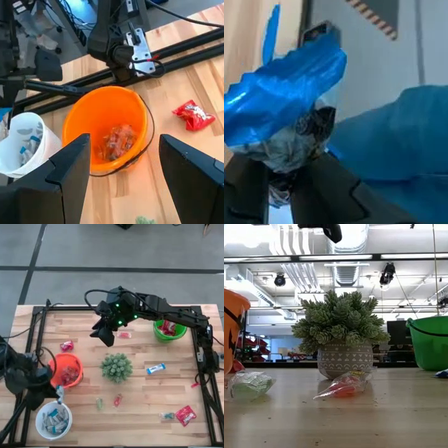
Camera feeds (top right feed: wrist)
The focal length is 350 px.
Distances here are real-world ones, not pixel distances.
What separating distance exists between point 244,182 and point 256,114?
0.049ft

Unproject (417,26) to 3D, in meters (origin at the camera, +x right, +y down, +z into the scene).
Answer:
(0.593, -0.646, 2.836)

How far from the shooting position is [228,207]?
0.204ft

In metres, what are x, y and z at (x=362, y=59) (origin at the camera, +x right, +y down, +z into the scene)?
(0.148, -0.318, 2.202)

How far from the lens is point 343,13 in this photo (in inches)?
85.98

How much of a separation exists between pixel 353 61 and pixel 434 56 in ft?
3.250

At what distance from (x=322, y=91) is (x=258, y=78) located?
1.5 centimetres

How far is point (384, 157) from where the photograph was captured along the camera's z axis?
55.4 centimetres

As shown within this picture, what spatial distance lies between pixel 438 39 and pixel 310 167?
3.092 meters

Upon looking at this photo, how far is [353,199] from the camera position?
0.071 metres

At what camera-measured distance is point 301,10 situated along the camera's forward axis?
1.622 feet

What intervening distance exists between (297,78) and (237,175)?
25mm

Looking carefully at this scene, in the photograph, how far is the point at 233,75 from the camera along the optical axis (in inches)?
14.85

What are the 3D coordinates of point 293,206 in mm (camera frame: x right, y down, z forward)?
(-11, 24, 91)

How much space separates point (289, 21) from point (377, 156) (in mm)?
239

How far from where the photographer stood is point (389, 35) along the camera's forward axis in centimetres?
250.3

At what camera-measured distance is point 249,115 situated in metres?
0.069

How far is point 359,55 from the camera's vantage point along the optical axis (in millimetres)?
2195
